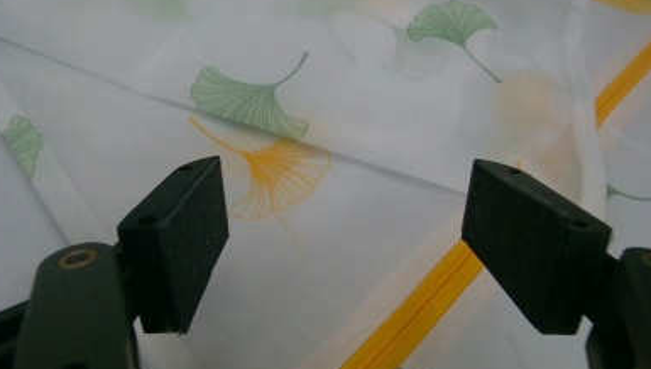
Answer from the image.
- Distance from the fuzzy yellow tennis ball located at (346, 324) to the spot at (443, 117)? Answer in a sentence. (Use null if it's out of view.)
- null
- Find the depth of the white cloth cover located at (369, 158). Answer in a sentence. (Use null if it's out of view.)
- In this image, the depth of the white cloth cover located at (369, 158) is roughly 6.1 inches.
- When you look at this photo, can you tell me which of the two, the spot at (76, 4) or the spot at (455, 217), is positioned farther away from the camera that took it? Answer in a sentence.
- Out of the spot at (76, 4) and the spot at (455, 217), the one further from the camera is the spot at (76, 4).
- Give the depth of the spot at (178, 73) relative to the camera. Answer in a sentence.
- From where the picture was taken, the spot at (178, 73) is about 6.5 inches away.
